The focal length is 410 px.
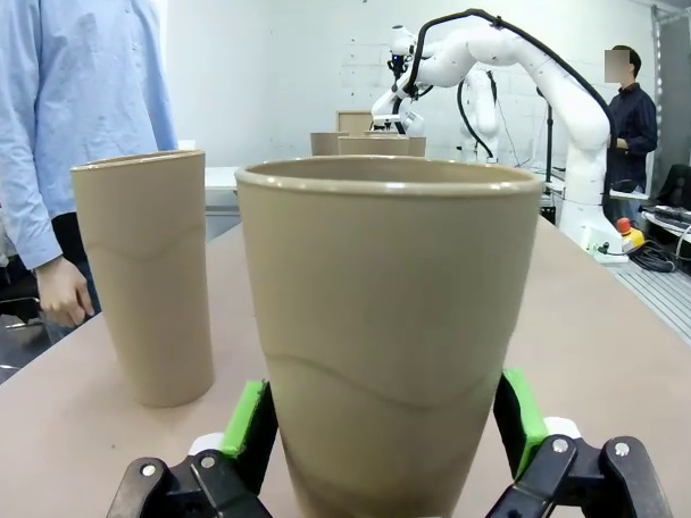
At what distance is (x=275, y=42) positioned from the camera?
3.265 meters

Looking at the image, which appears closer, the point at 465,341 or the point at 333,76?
the point at 465,341

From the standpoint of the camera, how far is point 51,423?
215 mm

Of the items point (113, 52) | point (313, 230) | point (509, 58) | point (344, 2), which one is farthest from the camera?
point (344, 2)

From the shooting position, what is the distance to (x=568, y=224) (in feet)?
3.125

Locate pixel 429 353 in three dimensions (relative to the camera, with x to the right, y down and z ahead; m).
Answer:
(0.017, 0.020, 0.083)

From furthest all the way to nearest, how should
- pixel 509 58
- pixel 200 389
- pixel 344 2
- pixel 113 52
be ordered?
pixel 344 2
pixel 509 58
pixel 113 52
pixel 200 389

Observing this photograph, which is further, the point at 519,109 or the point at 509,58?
the point at 519,109

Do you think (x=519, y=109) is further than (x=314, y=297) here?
Yes

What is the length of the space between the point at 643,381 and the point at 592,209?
796 mm

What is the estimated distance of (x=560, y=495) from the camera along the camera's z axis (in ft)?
0.271

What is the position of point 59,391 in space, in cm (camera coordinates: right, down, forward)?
(-21.7, 10.0, 24.9)

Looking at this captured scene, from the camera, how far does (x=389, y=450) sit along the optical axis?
0.094 metres

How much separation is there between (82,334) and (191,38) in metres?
2.207

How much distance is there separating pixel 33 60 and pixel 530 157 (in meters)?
3.605

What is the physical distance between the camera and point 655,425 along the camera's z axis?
20.8cm

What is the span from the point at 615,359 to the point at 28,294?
2105 mm

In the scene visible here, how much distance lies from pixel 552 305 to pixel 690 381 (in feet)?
0.578

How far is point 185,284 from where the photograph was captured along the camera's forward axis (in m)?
0.236

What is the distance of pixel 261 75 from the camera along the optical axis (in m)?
3.059

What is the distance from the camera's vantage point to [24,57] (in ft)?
1.467

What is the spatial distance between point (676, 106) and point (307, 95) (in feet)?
11.773

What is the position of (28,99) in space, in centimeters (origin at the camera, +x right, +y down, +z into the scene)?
(-50.2, -25.5, 48.0)
